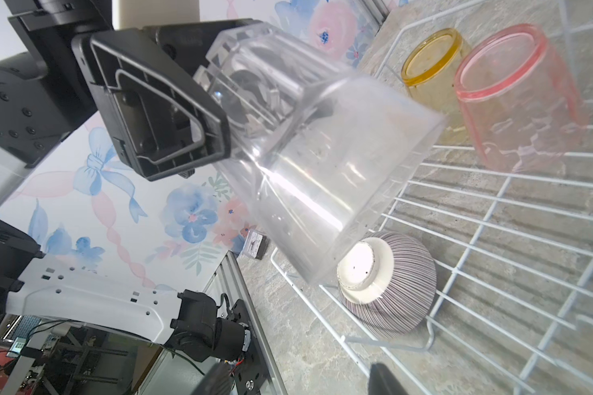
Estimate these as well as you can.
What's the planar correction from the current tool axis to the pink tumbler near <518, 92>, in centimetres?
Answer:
right: 16.8, then up: 7.9
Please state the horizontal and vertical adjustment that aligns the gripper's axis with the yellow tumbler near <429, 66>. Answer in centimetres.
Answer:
right: 14.1, then up: 9.8
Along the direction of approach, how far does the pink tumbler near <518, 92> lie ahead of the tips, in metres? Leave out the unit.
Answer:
0.160
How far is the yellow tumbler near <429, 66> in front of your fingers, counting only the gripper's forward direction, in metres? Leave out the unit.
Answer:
0.257
